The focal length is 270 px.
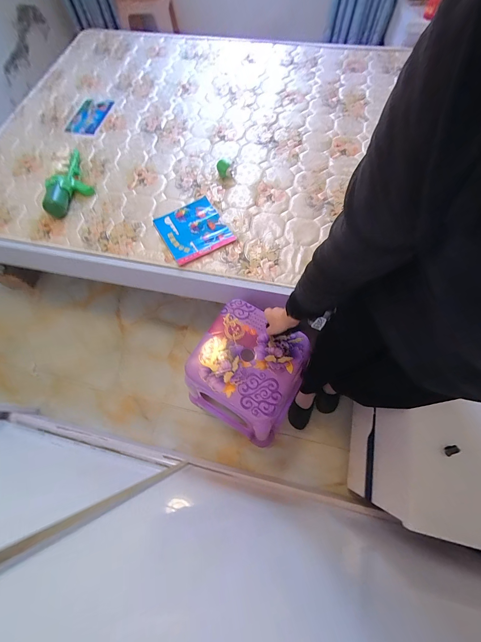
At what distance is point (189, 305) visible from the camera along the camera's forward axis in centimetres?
121.1

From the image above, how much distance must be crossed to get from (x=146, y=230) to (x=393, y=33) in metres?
1.890

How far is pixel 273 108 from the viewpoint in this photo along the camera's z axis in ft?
4.003

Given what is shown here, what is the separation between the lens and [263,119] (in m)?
1.188

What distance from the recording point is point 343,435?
1.015m

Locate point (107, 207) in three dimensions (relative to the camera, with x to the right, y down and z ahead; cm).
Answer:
(-49.6, -42.0, 98.7)

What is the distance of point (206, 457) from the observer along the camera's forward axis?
1.004 metres

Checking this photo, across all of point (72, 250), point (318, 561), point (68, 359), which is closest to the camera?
point (318, 561)

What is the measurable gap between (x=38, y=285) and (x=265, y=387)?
1.175 meters

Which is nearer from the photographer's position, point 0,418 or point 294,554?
point 294,554

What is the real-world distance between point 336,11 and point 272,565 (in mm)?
2670

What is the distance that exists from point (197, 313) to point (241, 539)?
31.81 inches

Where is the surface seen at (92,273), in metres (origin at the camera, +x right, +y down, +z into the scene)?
(-0.538, -0.174, 0.966)

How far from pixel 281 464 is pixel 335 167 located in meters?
1.174

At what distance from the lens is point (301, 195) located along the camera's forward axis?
100.3 centimetres

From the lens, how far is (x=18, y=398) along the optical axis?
106.7cm

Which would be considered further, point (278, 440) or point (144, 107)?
point (144, 107)

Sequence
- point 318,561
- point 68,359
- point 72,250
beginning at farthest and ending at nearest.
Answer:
point 68,359 → point 72,250 → point 318,561

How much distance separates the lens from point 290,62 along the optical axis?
54.42 inches

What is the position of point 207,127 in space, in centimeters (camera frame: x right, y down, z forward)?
(-14.4, -84.4, 115.7)

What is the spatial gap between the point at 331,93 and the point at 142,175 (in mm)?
975

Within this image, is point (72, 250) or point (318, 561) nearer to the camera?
point (318, 561)

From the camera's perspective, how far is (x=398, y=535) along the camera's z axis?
72.9 centimetres
